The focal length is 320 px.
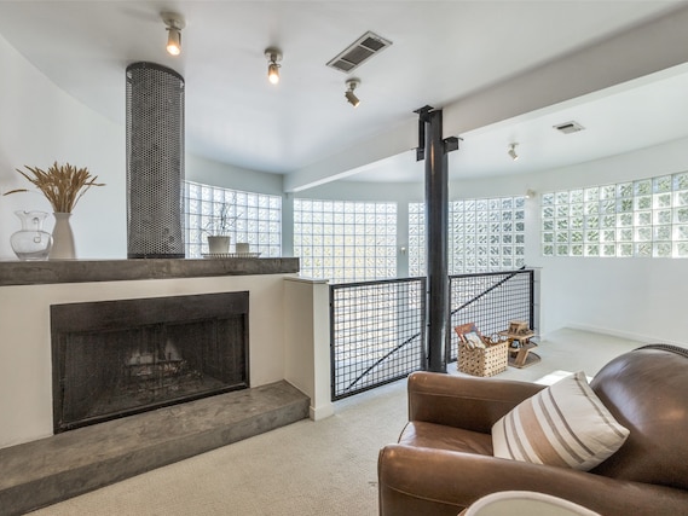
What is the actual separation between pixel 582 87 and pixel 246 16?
7.06 ft

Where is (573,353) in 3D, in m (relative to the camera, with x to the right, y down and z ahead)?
(2.66, 1.11, 3.74)

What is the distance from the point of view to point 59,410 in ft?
5.94

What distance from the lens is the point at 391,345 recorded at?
4.20m

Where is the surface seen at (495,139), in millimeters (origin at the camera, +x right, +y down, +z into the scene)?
(1747, -1372, 3729)

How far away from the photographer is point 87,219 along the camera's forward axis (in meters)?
2.73

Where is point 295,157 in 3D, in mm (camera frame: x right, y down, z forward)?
(-669, -1378, 4382)

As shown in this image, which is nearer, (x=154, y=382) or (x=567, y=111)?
(x=154, y=382)

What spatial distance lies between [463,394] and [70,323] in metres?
2.16

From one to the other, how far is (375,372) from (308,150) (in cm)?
278

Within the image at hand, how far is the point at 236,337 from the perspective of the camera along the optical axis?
2418 millimetres

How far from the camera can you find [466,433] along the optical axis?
1392mm

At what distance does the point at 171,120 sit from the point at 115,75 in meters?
0.57

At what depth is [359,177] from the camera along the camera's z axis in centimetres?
572

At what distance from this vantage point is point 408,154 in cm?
342

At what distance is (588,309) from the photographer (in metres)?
4.70

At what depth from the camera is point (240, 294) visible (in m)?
2.39

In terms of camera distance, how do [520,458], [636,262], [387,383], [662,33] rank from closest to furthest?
[520,458]
[662,33]
[387,383]
[636,262]

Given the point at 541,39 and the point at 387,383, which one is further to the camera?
the point at 387,383

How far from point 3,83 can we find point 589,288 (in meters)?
6.39

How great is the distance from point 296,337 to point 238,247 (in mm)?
838

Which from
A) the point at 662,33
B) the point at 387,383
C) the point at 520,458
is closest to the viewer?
the point at 520,458
